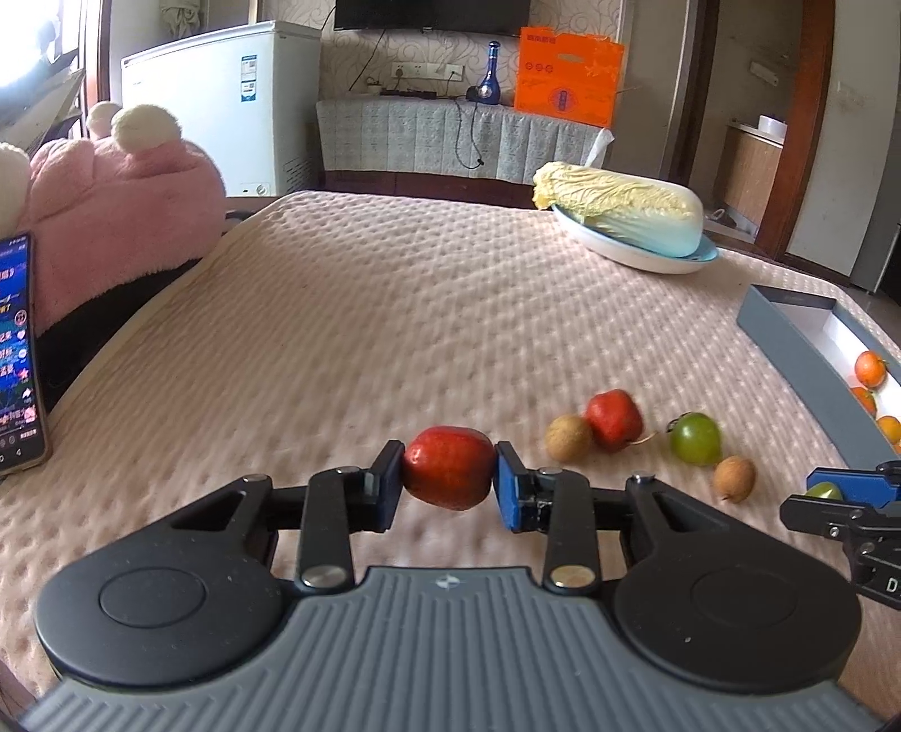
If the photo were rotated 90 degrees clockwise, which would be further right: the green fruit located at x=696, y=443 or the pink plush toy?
the pink plush toy
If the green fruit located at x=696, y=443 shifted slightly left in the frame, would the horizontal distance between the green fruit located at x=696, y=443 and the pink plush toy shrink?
yes
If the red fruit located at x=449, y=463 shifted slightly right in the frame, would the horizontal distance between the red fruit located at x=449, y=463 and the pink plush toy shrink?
no
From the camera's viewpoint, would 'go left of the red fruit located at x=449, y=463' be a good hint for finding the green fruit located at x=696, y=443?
no
